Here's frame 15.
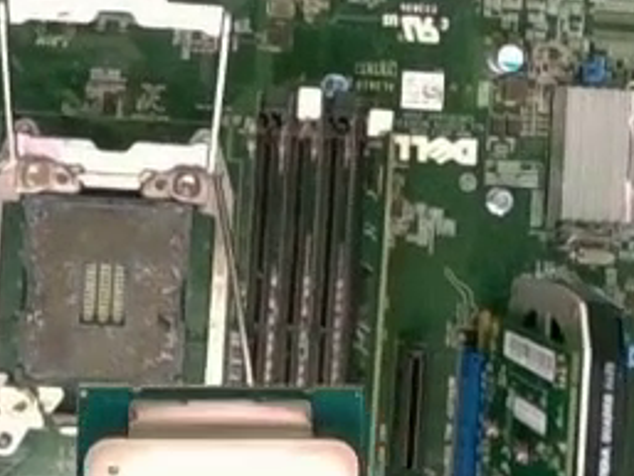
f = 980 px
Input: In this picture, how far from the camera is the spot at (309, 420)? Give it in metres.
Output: 0.160 meters.
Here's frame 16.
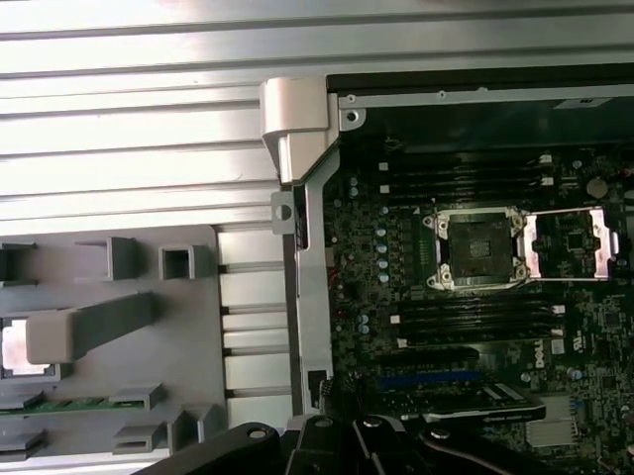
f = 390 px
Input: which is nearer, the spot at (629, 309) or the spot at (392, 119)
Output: The spot at (392, 119) is closer to the camera.
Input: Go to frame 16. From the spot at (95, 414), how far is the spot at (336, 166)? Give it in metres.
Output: Around 0.330 meters.
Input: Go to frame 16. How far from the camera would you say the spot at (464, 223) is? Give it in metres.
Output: Approximately 0.360 meters.
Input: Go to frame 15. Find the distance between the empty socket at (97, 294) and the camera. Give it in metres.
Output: The empty socket at (97, 294) sits about 0.297 meters away.
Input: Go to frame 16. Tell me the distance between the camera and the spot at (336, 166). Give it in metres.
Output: About 0.226 meters from the camera.
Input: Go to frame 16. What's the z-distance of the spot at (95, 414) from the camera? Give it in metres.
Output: About 0.364 meters from the camera.
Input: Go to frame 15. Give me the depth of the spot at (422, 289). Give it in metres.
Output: Depth: 0.316 meters.
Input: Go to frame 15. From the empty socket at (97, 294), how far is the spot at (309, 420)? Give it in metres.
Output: Estimated: 0.152 meters.
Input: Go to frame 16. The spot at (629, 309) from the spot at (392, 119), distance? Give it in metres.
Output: They're about 0.305 meters apart.
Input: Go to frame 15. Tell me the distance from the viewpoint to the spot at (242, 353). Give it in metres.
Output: Looks like 0.307 meters.
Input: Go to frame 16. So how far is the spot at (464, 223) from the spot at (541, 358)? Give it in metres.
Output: About 0.144 meters, straight-line.
